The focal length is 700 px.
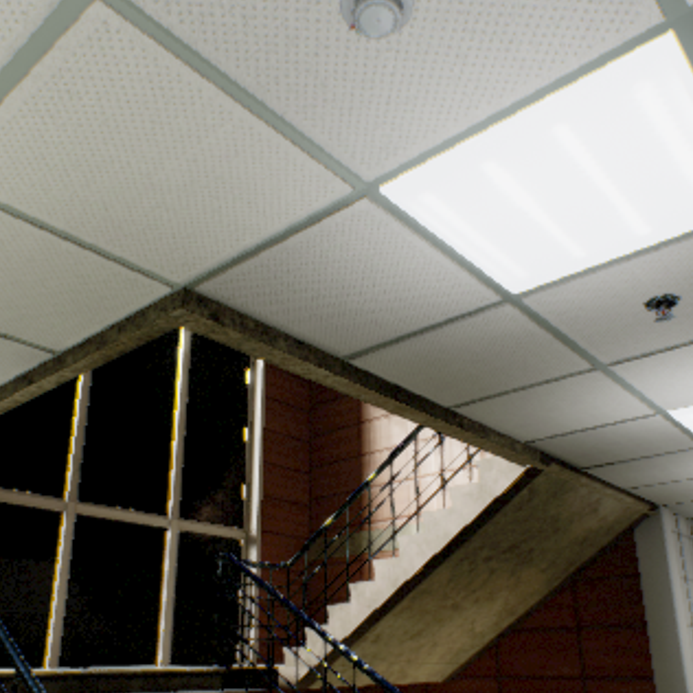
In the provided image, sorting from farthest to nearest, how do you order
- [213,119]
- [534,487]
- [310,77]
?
1. [534,487]
2. [213,119]
3. [310,77]

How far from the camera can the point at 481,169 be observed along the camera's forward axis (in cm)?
234

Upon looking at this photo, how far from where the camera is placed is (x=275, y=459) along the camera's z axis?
33.2 feet

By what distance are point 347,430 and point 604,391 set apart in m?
6.50

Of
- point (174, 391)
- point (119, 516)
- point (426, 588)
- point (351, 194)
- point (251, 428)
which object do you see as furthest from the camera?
point (251, 428)

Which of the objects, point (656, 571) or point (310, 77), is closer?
point (310, 77)

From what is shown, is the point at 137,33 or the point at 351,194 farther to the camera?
the point at 351,194

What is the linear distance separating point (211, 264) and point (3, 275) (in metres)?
0.86

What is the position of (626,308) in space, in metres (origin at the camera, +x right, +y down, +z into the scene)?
(1.26, -0.15, 3.20)

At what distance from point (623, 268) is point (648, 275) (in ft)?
0.43

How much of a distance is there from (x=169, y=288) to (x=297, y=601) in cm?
767

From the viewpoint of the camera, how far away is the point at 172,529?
8.57m

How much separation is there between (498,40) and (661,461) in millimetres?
4577

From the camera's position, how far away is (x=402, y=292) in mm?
3056

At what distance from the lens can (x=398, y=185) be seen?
2.41 meters

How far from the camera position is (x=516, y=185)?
241 centimetres

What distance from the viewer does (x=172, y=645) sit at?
812 cm

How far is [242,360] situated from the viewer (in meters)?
10.5

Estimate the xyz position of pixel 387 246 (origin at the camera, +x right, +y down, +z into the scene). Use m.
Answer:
(0.16, -0.36, 2.74)

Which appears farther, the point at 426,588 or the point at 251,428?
the point at 251,428

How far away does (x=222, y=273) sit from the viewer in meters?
2.91

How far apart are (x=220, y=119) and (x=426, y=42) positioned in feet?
2.06

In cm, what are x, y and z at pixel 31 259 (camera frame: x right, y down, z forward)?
(-123, -32, 280)
